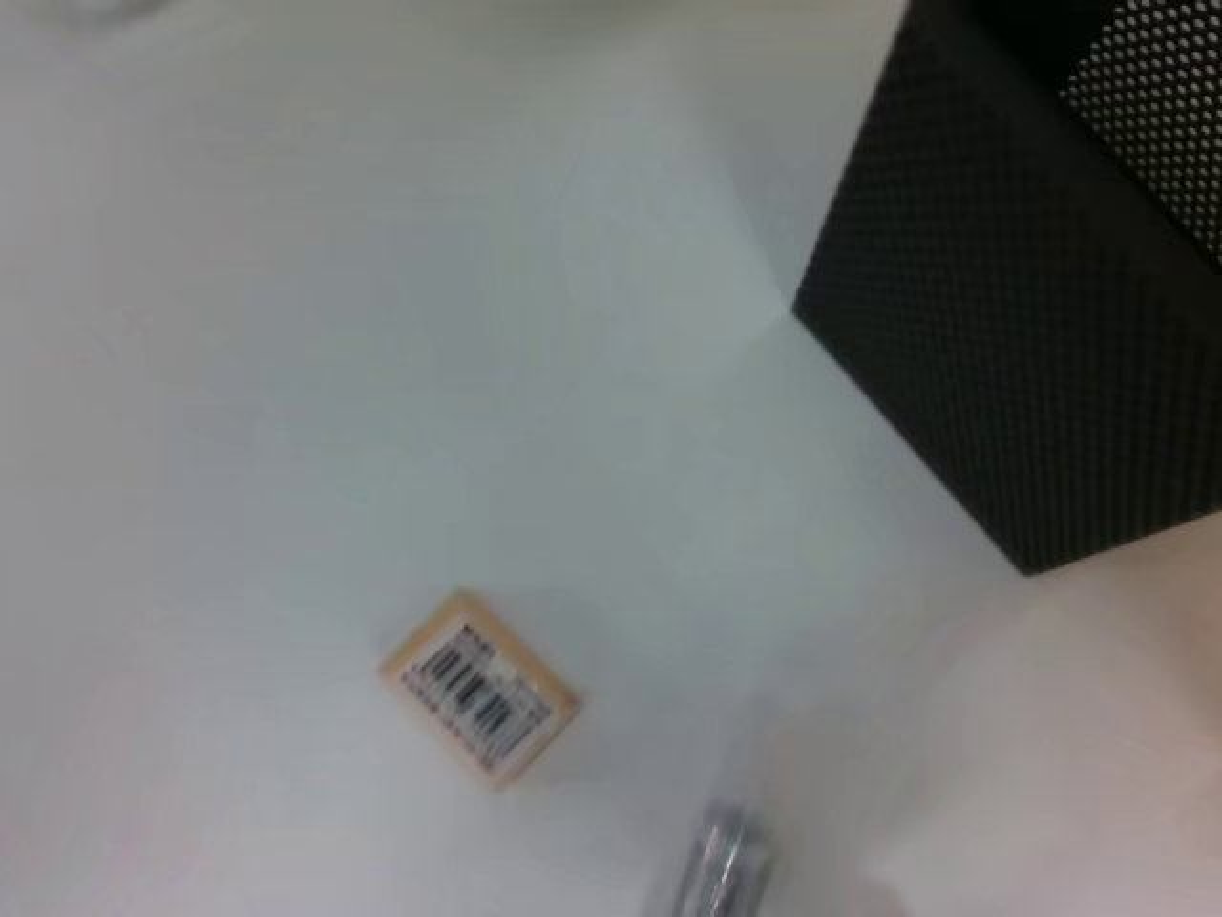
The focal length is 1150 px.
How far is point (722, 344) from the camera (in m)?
0.232
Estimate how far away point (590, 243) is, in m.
0.237
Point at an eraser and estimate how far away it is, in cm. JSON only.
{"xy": [480, 690], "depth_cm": 21.3}
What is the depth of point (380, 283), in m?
0.235
